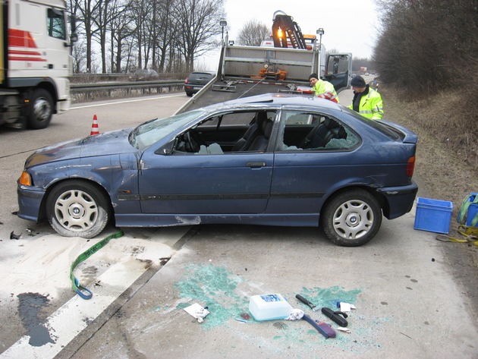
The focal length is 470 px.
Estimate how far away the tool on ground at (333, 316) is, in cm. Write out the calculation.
Edge pixels: (322, 307), (347, 325)
True size ~ 24.1 cm
Size in the image = sqrt((347 - 322)**2 + (325 - 307)**2) = 31 px
Distance = focal length * true size / size in the image = 470 * 24.1 / 31 = 365.4 cm
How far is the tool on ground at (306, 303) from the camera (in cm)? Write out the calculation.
Edge pixels: (295, 295), (318, 310)
True size ~ 21.9 cm
Size in the image = sqrt((318 - 295)**2 + (310 - 295)**2) = 27 px
Distance = focal length * true size / size in the image = 470 * 21.9 / 27 = 381.2 cm
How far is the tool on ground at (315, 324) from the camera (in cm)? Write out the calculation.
Edge pixels: (290, 313), (336, 336)
True size ~ 38.2 cm
Size in the image = sqrt((336 - 290)**2 + (336 - 313)**2) = 51 px
Distance = focal length * true size / size in the image = 470 * 38.2 / 51 = 352.0 cm
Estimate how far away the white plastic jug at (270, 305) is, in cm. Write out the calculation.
Edge pixels: (249, 311), (292, 307)
True size ~ 33.4 cm
Size in the image = sqrt((292 - 249)**2 + (311 - 307)**2) = 43 px
Distance = focal length * true size / size in the image = 470 * 33.4 / 43 = 365.1 cm
